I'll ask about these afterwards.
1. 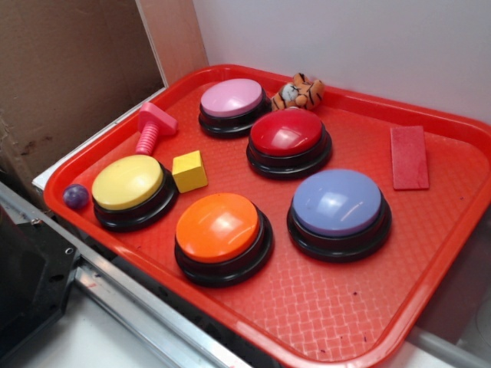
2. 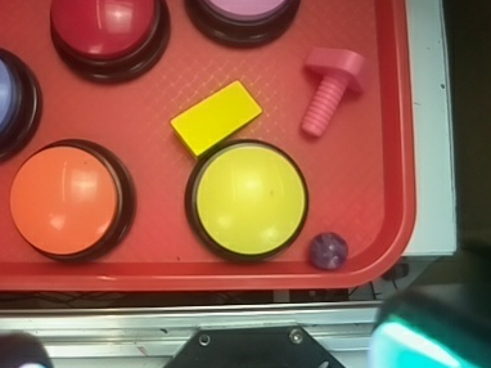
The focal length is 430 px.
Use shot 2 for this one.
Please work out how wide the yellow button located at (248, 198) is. About 77 mm
